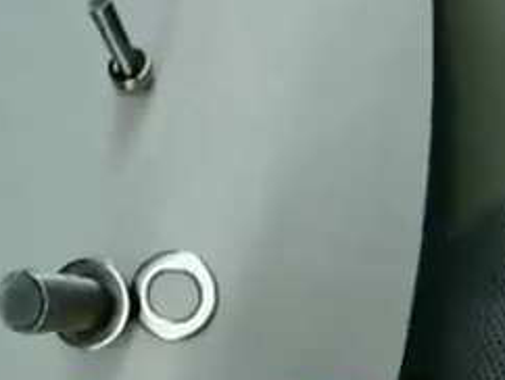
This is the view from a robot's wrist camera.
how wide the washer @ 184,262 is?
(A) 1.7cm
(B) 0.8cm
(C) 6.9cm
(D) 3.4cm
(D)
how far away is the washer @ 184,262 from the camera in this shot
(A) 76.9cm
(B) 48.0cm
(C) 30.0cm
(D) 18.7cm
(D)
